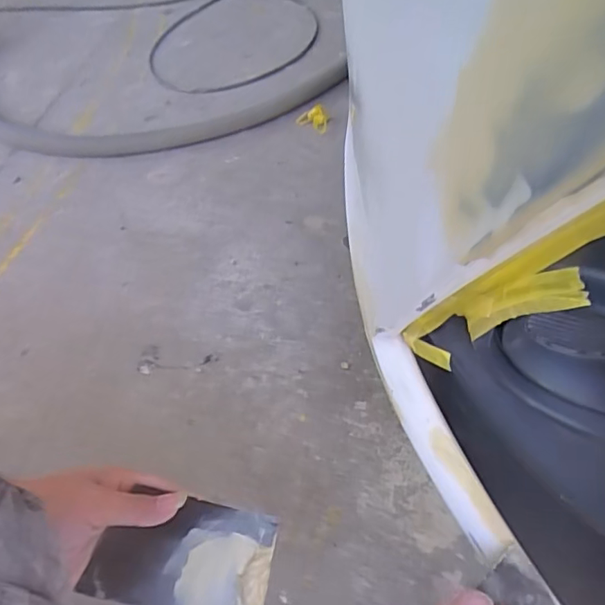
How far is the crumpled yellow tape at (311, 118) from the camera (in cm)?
89.5
